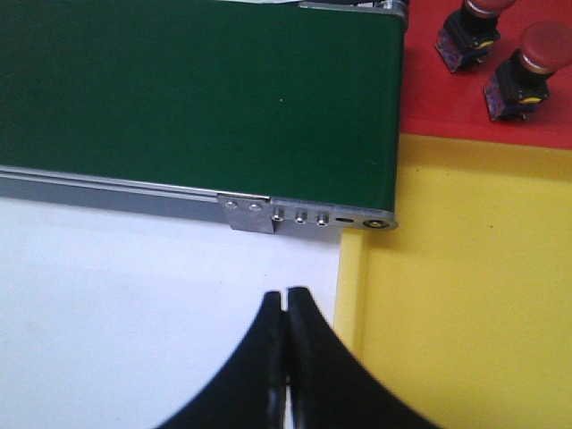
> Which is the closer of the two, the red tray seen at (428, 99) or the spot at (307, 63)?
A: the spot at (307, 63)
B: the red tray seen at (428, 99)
A
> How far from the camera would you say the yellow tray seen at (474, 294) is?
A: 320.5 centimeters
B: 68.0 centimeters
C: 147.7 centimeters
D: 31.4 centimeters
D
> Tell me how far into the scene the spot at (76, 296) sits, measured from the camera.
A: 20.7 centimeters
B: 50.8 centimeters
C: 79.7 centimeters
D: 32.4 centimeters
D
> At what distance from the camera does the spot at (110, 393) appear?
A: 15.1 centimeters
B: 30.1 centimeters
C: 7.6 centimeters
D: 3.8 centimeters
B
